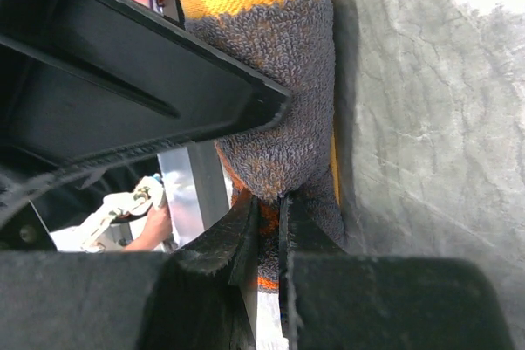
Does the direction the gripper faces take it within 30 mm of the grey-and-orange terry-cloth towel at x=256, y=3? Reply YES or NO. NO
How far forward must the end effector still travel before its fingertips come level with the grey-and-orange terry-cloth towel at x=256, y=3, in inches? 0.6 in
